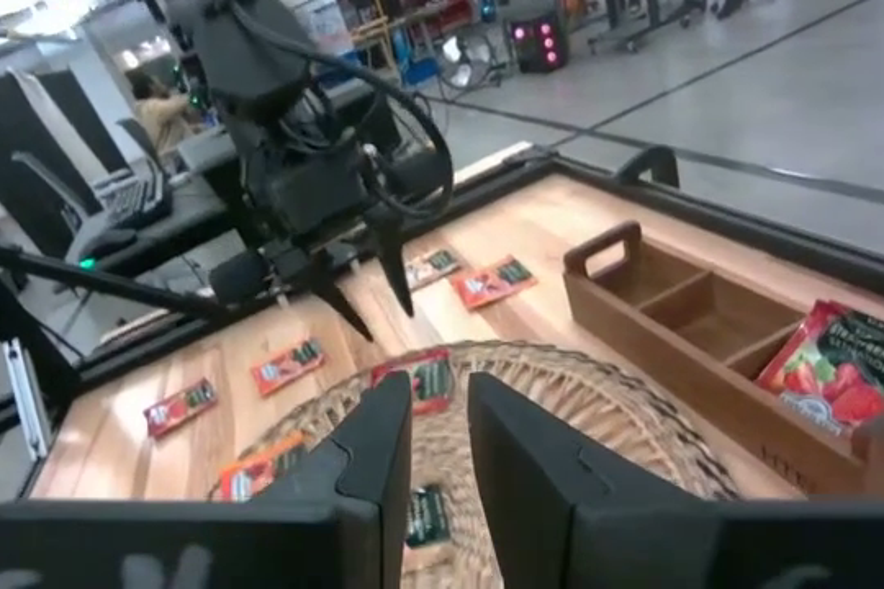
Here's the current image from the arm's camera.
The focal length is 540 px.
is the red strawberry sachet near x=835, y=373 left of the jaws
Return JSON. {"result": false}
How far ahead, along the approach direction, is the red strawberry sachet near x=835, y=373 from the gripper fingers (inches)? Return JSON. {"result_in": 5.8}
